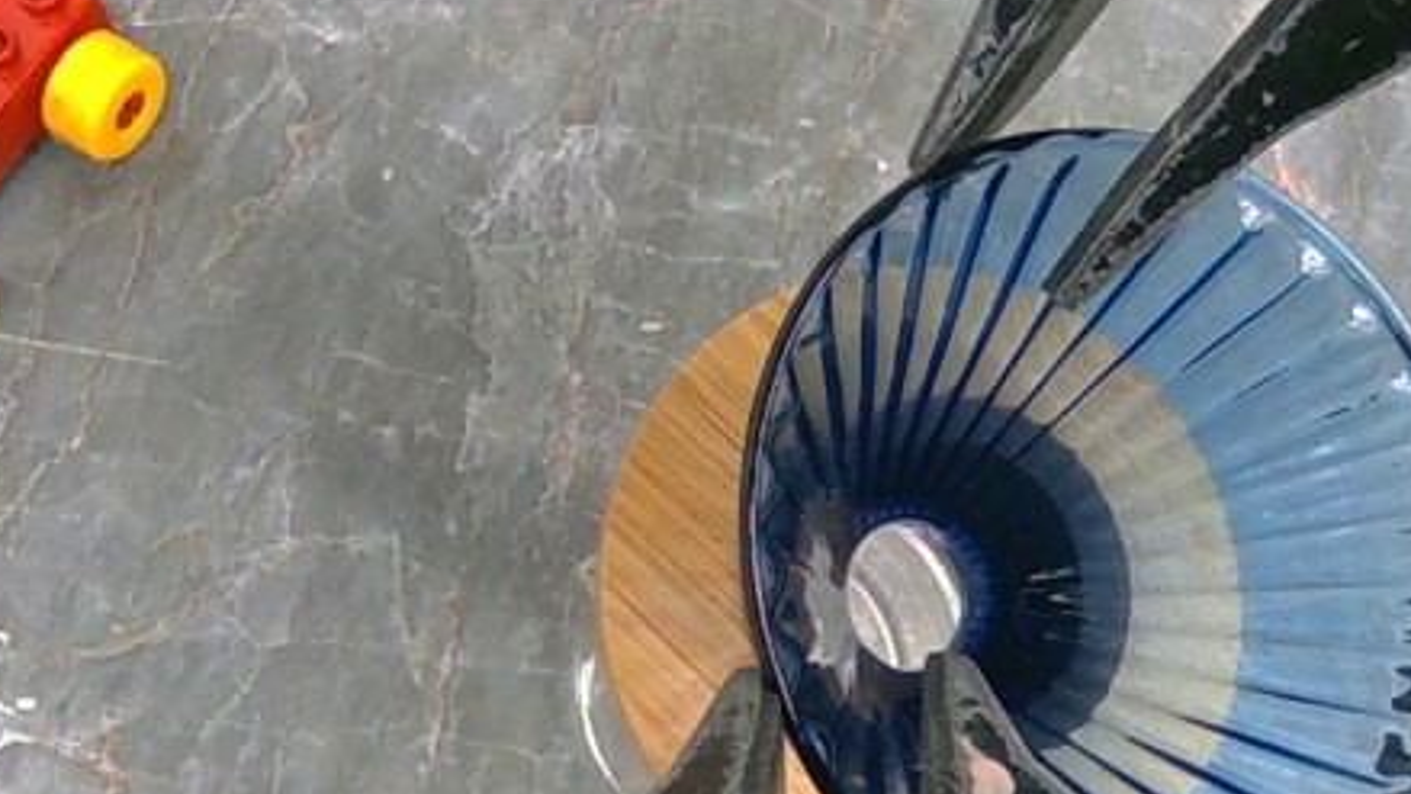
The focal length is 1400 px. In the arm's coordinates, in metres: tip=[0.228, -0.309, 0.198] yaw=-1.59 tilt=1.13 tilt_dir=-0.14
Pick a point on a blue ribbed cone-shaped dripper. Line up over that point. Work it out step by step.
Blue ribbed cone-shaped dripper: pixel (1129, 490)
Where the gripper would land: (668, 780)
Error right in the image ≈ 0.051 m
Error up in the image ≈ 0.034 m
Image right, in the arm's axes = (cos(yaw), sin(yaw)) = (cos(-1.59), sin(-1.59)) = (-0.019, -1.000)
Image up, in the arm's axes = (-sin(yaw), cos(yaw)) = (1.000, -0.019)
Move = error right × image right + error up × image up = 0.051 × (-0.019, -1.000) + 0.034 × (1.000, -0.019) = (0.033, -0.052) m
Goal = tip + move = (0.228, -0.309) + (0.033, -0.052) = (0.261, -0.361) m
Length of the move = √(0.033² + (-0.052)²) = 0.062 m
Lined up before the move (within 0.02 m)? 0.062 ≥ 0.02, so no
